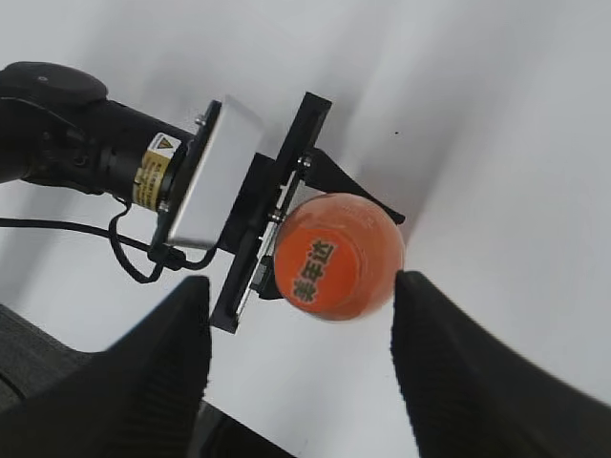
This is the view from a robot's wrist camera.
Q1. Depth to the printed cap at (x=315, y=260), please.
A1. about 0.158m

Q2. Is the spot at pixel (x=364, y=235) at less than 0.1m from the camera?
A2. nope

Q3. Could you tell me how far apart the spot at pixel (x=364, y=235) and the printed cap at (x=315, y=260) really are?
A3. about 0.023m

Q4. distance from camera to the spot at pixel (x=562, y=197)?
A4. about 0.363m

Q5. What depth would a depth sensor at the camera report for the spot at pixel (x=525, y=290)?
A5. about 0.366m

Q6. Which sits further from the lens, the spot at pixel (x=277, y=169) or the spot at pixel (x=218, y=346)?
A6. the spot at pixel (x=218, y=346)

